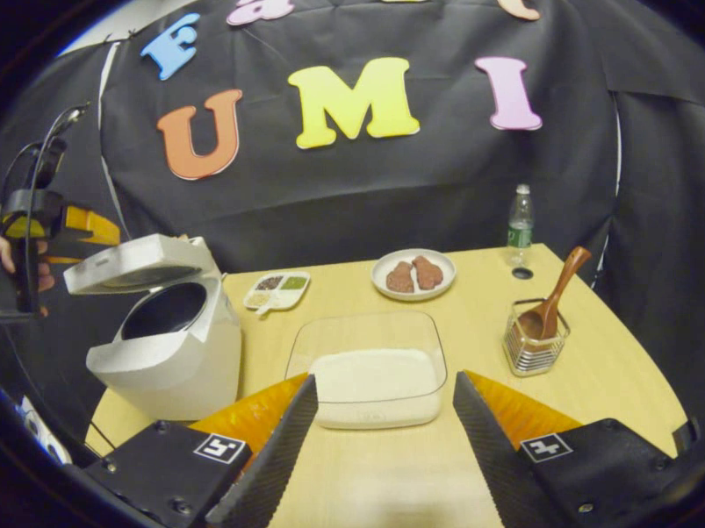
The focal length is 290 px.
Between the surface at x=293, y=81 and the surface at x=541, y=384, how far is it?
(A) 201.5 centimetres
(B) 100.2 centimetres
(B) 100.2 centimetres

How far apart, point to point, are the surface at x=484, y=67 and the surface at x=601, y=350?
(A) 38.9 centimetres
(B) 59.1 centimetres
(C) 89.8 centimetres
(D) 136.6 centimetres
(C) 89.8 centimetres

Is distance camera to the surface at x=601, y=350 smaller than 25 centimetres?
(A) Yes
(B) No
(B) No

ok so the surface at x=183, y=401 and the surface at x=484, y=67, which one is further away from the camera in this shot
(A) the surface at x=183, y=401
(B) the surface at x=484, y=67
(B) the surface at x=484, y=67

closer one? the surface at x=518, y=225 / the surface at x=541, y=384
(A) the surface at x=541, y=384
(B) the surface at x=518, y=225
(A) the surface at x=541, y=384

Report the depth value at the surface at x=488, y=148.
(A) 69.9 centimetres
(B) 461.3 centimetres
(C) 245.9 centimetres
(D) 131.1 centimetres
(A) 69.9 centimetres

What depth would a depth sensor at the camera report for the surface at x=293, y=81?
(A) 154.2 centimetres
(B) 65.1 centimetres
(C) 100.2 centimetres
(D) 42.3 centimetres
(B) 65.1 centimetres

